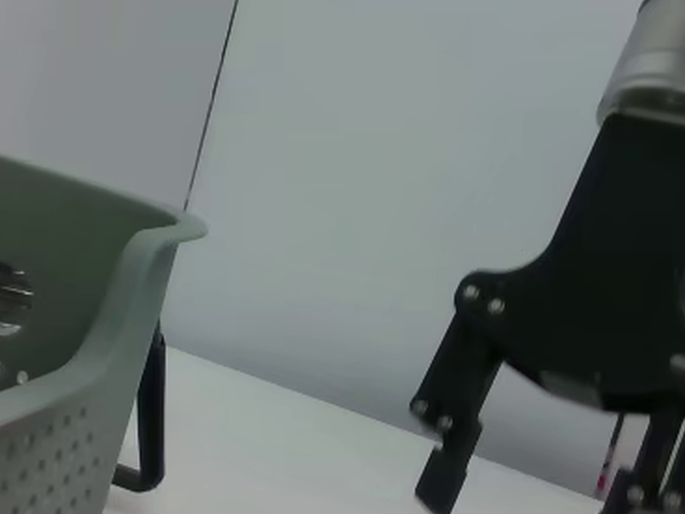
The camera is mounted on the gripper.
The surface at (174, 8) lies at roughly 851 mm from the camera.
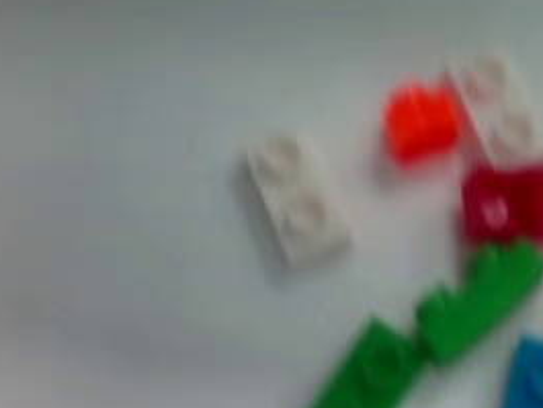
The surface at (480, 249) lies at roughly 279 mm from the camera.
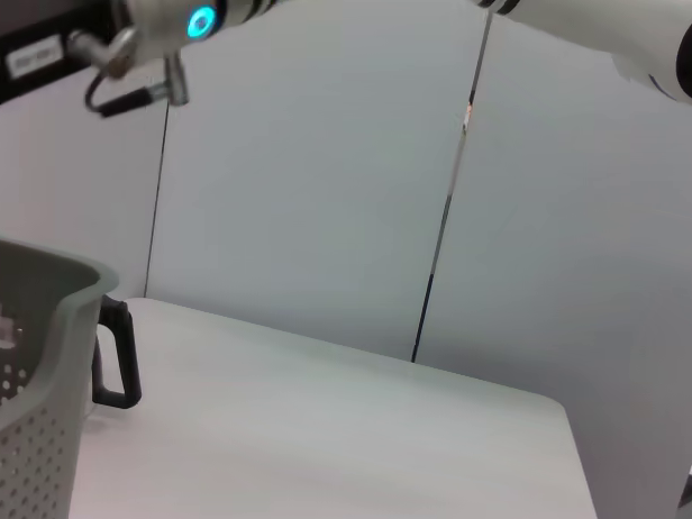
The surface at (272, 347) lies at roughly 837 mm from the camera.
